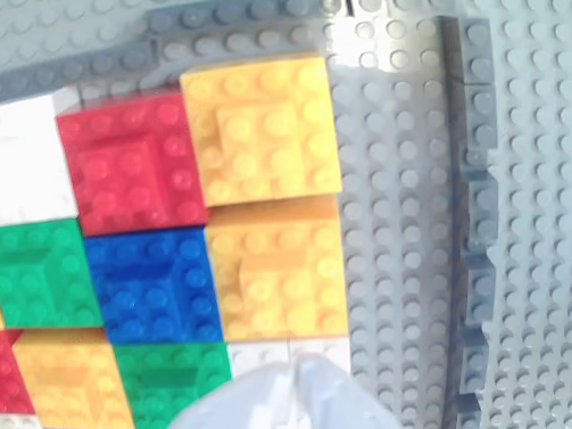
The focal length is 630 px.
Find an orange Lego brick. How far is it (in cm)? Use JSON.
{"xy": [278, 264], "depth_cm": 14.2}
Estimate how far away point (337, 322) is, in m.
0.154
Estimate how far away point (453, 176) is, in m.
0.156
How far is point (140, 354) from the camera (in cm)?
16.4
